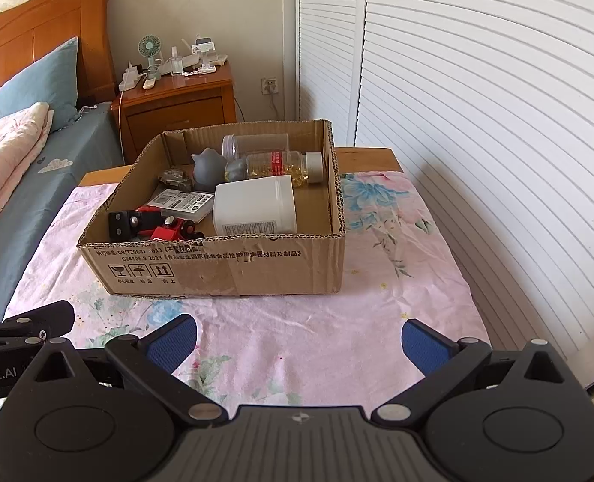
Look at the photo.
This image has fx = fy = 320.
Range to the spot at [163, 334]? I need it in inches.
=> 4.0 in.
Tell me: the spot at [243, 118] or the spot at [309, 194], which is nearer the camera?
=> The spot at [309, 194].
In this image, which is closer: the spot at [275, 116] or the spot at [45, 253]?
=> The spot at [45, 253].
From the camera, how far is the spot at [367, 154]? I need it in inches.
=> 19.7 in.
